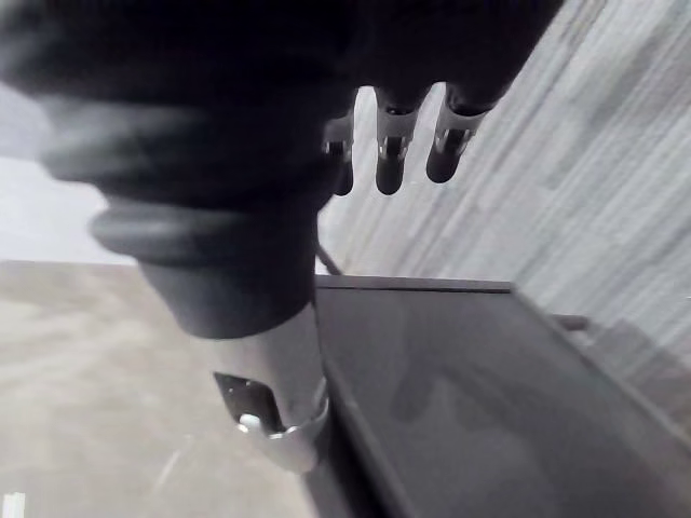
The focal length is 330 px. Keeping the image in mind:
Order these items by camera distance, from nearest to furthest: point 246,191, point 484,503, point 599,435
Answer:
point 246,191 → point 484,503 → point 599,435

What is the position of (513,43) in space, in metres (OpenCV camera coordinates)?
(0.035, -0.045, 0.063)

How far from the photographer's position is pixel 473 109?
0.107 metres

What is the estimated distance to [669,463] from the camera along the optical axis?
156 millimetres

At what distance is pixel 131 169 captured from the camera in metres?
0.045

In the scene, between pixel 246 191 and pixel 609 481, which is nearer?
pixel 246 191

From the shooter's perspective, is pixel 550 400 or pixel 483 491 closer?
pixel 483 491

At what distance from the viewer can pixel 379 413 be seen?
115mm

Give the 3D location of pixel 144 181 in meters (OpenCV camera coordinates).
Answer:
(-0.028, -0.013, 0.046)

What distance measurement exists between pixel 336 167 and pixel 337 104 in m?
0.011

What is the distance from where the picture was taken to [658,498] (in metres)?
0.133

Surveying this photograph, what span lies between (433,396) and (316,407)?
0.222ft

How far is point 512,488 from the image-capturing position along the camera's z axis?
0.367 feet

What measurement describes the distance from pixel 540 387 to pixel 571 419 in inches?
0.72

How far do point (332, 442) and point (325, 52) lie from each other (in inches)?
3.96

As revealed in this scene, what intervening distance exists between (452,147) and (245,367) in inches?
5.10

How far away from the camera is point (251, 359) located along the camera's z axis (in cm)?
6.8

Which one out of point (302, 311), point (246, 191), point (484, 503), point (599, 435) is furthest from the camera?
point (599, 435)

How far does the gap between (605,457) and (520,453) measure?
5.2 cm

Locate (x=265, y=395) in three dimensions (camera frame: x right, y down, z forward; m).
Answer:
(-0.017, 0.028, 0.074)

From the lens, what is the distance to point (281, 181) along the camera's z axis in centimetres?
5.2

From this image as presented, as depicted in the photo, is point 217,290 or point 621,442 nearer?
point 217,290

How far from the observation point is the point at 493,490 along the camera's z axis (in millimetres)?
108
